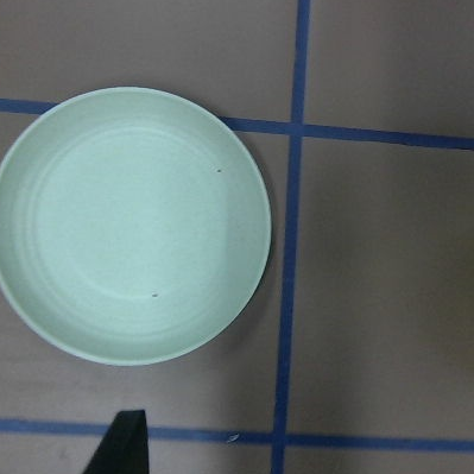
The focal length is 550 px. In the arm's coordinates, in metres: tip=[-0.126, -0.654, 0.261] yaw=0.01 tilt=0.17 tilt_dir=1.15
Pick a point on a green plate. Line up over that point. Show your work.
Green plate: at (130, 217)
Going straight down, the gripper lands at: (261, 315)
Gap right in the picture ~ -0.099 m
Gap up in the picture ~ 0.075 m
Picture right, in the arm's axes = (cos(yaw), sin(yaw)) = (cos(0.01), sin(0.01)) = (1.000, 0.010)
Picture up, in the arm's axes = (-sin(yaw), cos(yaw)) = (-0.010, 1.000)
Move = gap right * picture right + gap up * picture up = -0.099 * (1.000, 0.010) + 0.075 * (-0.010, 1.000) = (-0.100, 0.074) m
Target = tip + move = (-0.126, -0.654) + (-0.100, 0.074) = (-0.226, -0.580) m
Distance to move = sqrt((-0.100)**2 + 0.074**2) = 0.124 m
Lined up before the move (within 0.02 m)? 0.124 >= 0.02, so no
